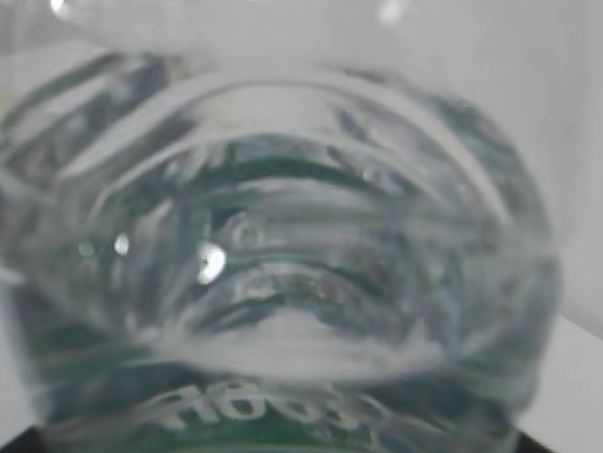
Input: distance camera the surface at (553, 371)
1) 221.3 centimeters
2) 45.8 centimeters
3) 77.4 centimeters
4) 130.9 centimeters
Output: 2)
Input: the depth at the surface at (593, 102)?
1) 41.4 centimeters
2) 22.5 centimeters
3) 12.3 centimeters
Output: 1)
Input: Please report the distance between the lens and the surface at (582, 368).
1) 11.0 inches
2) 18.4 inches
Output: 2)
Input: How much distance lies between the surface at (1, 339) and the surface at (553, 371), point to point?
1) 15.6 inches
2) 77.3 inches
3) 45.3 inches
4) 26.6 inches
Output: 1)
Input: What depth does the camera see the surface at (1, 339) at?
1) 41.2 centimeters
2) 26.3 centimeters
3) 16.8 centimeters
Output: 1)
